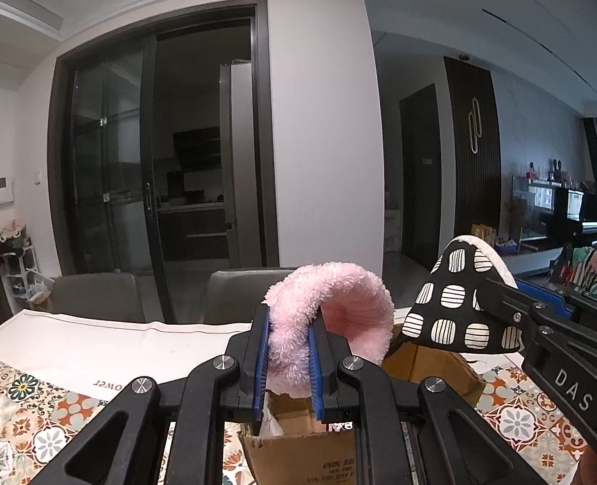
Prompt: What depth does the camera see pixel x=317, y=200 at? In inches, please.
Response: approx. 54.1 in

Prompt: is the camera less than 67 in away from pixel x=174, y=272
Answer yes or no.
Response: no

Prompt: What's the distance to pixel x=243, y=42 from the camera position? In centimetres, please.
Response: approx. 149.4 cm

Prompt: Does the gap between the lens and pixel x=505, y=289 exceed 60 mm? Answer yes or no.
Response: yes

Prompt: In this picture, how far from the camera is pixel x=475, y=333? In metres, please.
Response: approx. 0.129 m

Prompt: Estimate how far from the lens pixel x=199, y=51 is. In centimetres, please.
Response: approx. 153.9 cm

